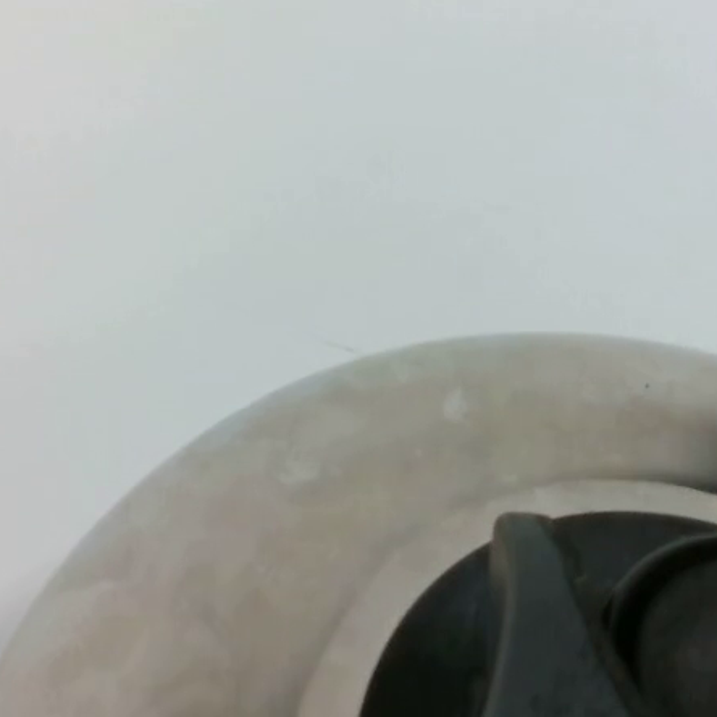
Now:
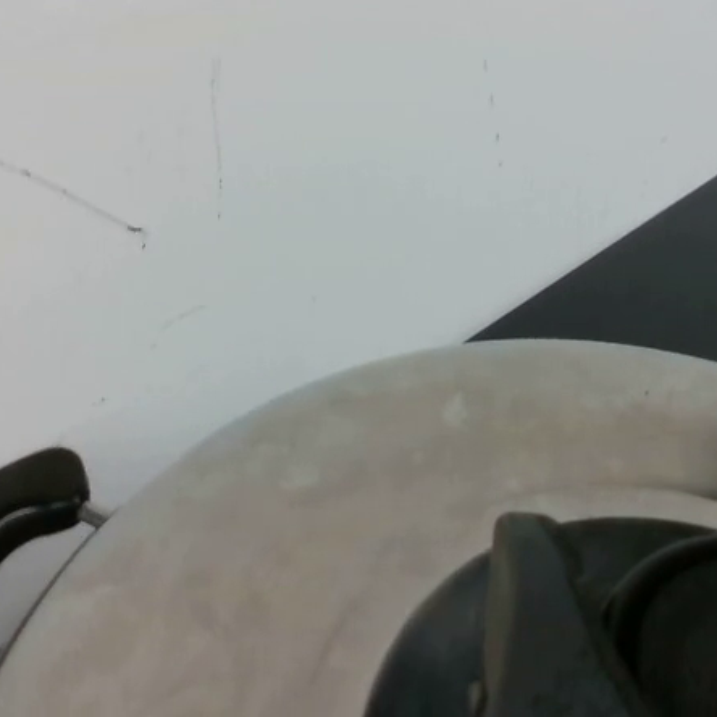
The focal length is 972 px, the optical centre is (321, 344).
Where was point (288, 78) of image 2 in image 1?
[529, 265]
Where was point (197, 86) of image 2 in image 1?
[466, 282]
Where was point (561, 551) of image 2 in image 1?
on the gripper
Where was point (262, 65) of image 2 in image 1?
[510, 259]
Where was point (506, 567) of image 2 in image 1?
on the gripper
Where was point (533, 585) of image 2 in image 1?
on the gripper
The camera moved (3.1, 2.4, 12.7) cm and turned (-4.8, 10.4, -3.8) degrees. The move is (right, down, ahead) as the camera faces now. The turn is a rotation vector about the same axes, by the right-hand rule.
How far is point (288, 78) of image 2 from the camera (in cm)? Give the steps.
Match in image 1: (529, 265)
Lens distortion: small
Without the rotation = (529, 265) rotated by (4.8, -10.4, 3.8) degrees = (358, 193)
Parallax in y = 193 − 78 = 115 px
Pixels from centre = 193 − 344 = -151 px
Depth = (focal length × move down − pixels from centre × move ahead) / parallax = (972 × 2.4 − (-151) × 12.7) / 115 = (2332.8 − (-1917.7)) / 115 = 4250.5 / 115 = 37.0 cm
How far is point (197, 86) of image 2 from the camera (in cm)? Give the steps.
Match in image 1: (466, 282)
Lens distortion: small
Without the rotation = (466, 282) rotated by (4.8, -10.4, 3.8) degrees = (295, 204)
Parallax in y = 204 − 86 = 118 px
Pixels from centre = 204 − 344 = -140 px
Depth = (focal length × move down − pixels from centre × move ahead) / parallax = (972 × 2.4 − (-140) × 12.7) / 118 = (2332.8 − (-1778)) / 118 = 4110.8 / 118 = 34.8 cm
